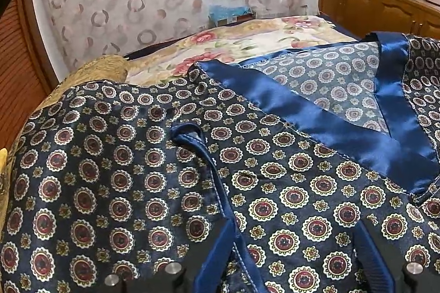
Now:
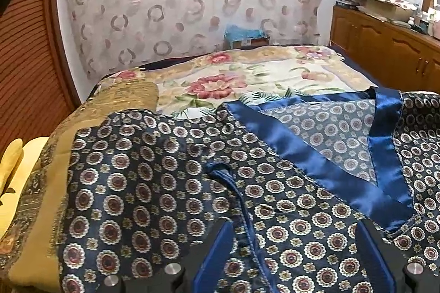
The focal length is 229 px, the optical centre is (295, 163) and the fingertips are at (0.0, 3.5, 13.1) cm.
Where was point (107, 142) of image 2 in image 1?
[55, 118]
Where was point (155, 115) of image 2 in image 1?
[115, 84]
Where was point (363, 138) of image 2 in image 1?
[368, 82]
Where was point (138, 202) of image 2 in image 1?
[81, 183]
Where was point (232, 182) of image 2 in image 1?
[202, 147]
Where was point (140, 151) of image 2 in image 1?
[89, 122]
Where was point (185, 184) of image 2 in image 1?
[145, 155]
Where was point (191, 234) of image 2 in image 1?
[150, 219]
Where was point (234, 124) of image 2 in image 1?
[208, 83]
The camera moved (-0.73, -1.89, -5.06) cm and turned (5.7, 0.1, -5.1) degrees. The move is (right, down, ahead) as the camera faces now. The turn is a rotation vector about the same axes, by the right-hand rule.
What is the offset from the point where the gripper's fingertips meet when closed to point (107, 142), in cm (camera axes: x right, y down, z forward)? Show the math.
In image 1: (55, 118)
Lens distortion: too large to triangulate
Estimated depth ≈ 14.3 cm
Right of the camera ≈ -15.7 cm
Down from the camera ≈ -1.8 cm
From the fingertips = (right, down, depth) − fingertips = (-15.7, -1.8, 14.3) − (0.0, 3.5, 13.1) = (-15.7, -5.3, 1.2) cm
Between the fingers? no
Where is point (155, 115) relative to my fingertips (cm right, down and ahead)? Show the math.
In image 1: (115, 84)
Lens distortion: too large to triangulate
Estimated depth ≈ 21.1 cm
Right of the camera ≈ -15.2 cm
Down from the camera ≈ -5.3 cm
From the fingertips = (right, down, depth) − fingertips = (-15.2, -5.3, 21.1) − (0.0, 3.5, 13.1) = (-15.2, -8.8, 8.0) cm
Between the fingers? no
